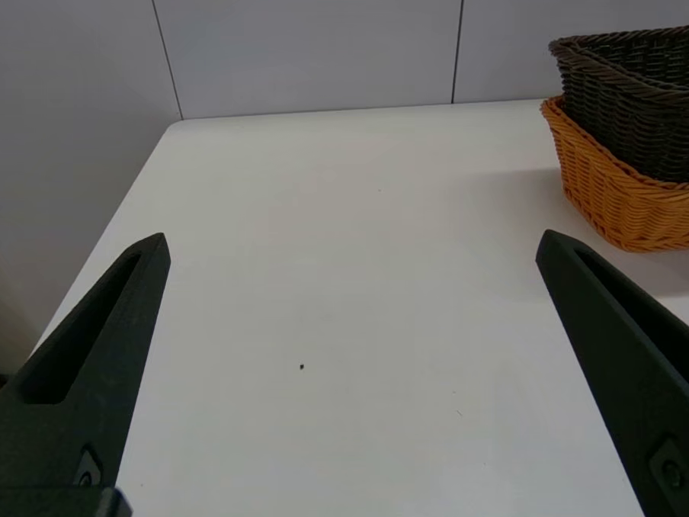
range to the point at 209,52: 0.648 meters
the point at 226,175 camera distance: 0.574 meters
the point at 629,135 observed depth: 0.399 meters
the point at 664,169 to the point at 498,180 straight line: 0.184 meters
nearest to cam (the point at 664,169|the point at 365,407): the point at 365,407
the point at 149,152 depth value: 0.726 meters
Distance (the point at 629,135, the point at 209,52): 0.508 meters
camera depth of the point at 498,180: 0.555 meters
